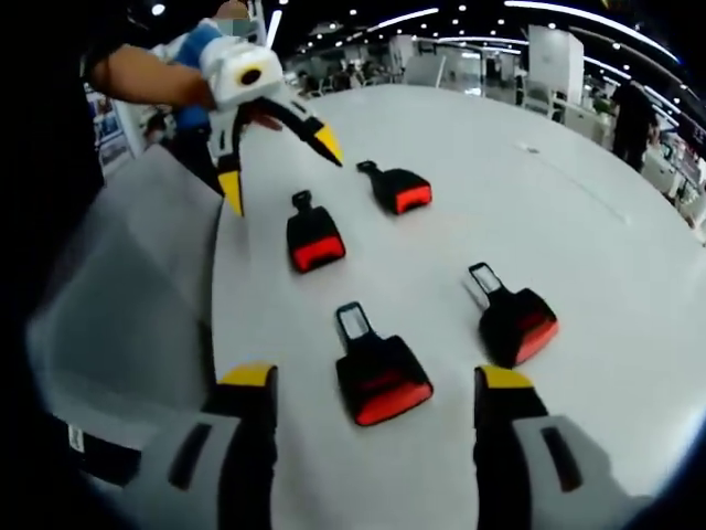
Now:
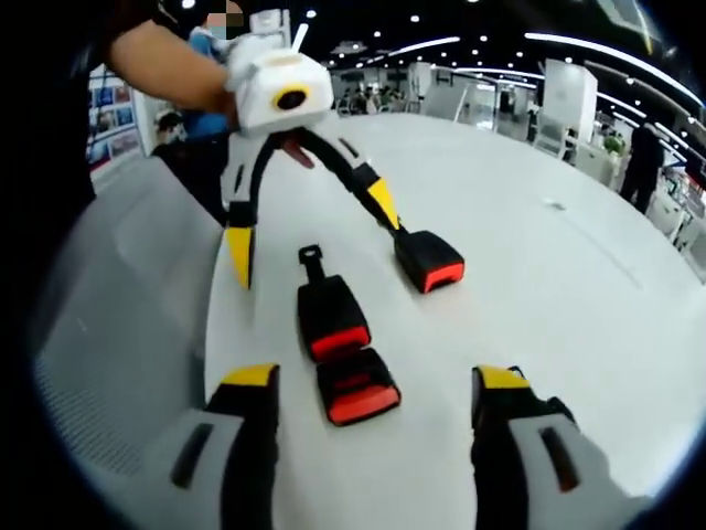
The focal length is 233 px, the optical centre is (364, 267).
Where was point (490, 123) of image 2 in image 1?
[478, 89]
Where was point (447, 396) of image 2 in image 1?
[422, 294]
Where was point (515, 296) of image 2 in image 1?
[485, 215]
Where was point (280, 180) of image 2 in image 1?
[269, 152]
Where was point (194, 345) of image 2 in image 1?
[199, 291]
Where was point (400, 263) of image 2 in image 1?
[377, 195]
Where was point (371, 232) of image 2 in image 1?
[354, 178]
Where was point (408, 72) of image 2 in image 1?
[389, 46]
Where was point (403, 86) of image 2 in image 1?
[385, 60]
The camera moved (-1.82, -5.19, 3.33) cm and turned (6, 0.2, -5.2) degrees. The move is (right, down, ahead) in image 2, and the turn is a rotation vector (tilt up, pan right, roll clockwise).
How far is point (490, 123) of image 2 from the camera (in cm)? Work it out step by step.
Match in image 1: (478, 89)
Lens distortion: too large to triangulate
Depth by eye ≈ 412.3 cm
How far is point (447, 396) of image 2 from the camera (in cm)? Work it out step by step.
Match in image 1: (422, 294)
Lens distortion: too large to triangulate
Depth by eye ≈ 14.7 cm
